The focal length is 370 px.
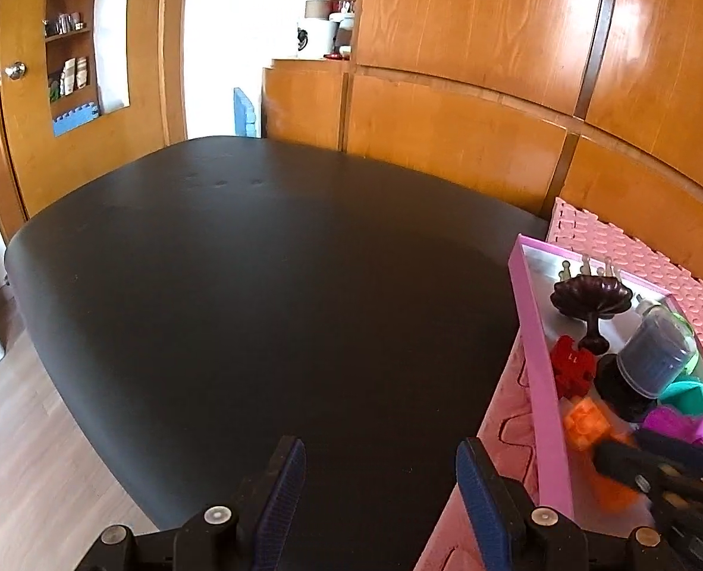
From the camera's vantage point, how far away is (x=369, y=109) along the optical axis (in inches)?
23.47

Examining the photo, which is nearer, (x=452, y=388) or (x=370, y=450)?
(x=370, y=450)

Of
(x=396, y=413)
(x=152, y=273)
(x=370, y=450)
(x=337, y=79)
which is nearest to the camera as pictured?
(x=370, y=450)

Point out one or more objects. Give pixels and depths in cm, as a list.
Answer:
- bare black table (263,290): 29.8 cm

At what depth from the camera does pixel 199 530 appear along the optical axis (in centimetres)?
6.2

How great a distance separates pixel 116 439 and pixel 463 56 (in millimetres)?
615

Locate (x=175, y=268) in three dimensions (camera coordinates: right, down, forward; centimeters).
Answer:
(-17.1, -2.2, 32.7)

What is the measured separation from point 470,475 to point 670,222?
556 mm

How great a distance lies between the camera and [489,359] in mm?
235

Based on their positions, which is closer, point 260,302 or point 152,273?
point 260,302

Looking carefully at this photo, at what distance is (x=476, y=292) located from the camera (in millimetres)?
302

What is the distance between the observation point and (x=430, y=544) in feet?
0.42

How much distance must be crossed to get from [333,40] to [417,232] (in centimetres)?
55.8

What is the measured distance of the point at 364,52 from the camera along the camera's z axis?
1.779ft

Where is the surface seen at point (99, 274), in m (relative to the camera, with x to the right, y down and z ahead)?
(-0.269, -0.024, 0.325)

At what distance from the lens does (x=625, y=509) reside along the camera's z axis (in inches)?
5.02

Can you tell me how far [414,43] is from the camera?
1.608 ft

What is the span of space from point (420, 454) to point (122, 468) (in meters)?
0.19
